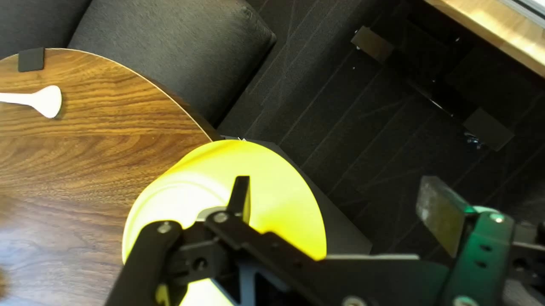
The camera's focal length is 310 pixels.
<question>So which is further, the bowl located at (281, 183) or the surface at (247, 41)?
(a) the bowl located at (281, 183)
(b) the surface at (247, 41)</question>
<answer>b</answer>
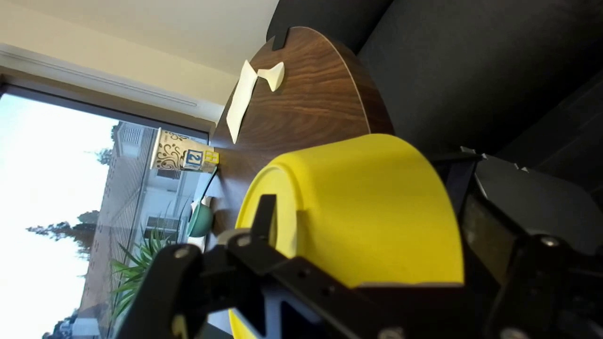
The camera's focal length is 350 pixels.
<question>So which is further, the surface at (154, 85) or the yellow bowl located at (377, 206)?
(a) the yellow bowl located at (377, 206)
(b) the surface at (154, 85)</question>
<answer>b</answer>
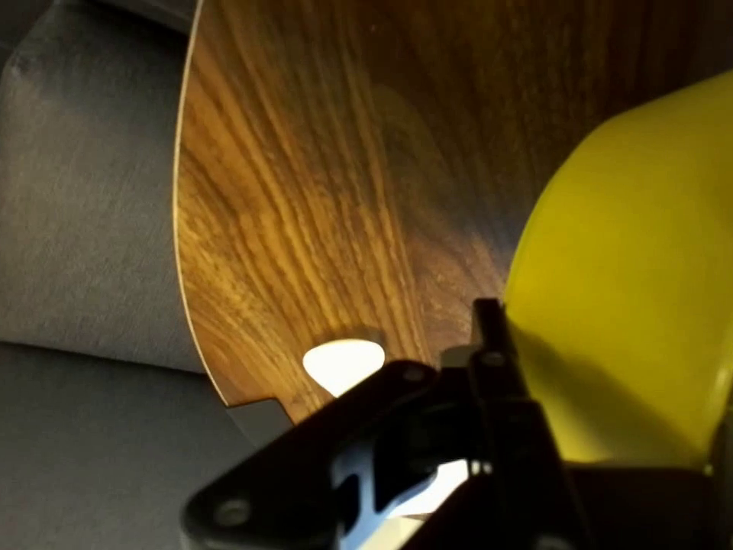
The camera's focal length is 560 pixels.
<question>So which is further, the surface at (479, 45) or the bowl located at (638, 266)?
(a) the bowl located at (638, 266)
(b) the surface at (479, 45)</question>
<answer>b</answer>
